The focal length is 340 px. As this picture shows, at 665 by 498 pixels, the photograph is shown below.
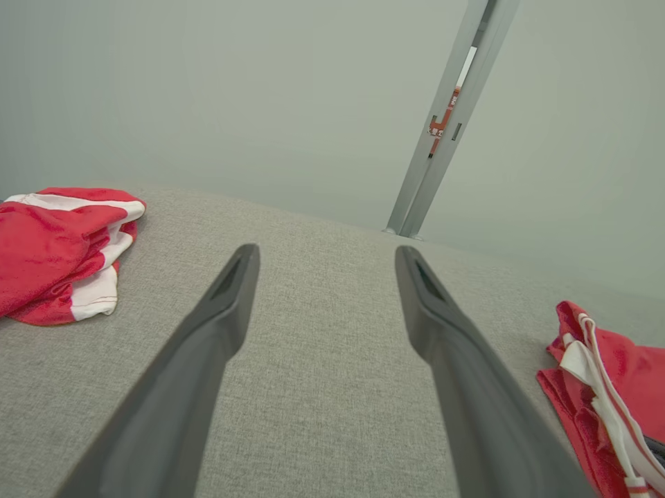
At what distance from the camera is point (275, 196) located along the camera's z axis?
2.487 ft

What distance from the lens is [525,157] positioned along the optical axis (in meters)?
0.709

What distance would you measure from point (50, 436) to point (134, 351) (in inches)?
2.44

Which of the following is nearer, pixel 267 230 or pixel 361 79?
pixel 267 230

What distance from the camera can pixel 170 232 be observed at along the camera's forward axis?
34.2 centimetres

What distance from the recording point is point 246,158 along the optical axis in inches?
28.14

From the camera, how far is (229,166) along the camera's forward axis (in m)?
0.723

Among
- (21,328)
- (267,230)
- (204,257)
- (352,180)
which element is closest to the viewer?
(21,328)

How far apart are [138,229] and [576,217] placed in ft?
2.841

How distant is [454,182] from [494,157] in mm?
91

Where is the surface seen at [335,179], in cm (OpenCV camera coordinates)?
(0.7, -15.2, 73.6)

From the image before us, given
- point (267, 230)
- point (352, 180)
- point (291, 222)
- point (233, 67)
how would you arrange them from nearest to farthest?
point (267, 230), point (291, 222), point (233, 67), point (352, 180)

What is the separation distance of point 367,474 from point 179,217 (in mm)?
307

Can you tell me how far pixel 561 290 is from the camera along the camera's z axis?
0.457 m

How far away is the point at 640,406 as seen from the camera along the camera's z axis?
0.251 m

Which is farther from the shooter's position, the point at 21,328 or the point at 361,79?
the point at 361,79

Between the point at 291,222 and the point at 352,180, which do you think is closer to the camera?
the point at 291,222

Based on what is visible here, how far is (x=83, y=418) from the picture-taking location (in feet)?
0.590

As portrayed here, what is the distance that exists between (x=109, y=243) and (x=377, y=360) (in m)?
0.245

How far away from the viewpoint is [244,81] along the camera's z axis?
637 mm

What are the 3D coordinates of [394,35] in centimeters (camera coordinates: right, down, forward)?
(11.1, -38.3, 59.8)

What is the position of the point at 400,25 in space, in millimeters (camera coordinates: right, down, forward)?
(121, -396, 590)

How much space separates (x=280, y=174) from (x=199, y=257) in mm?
452
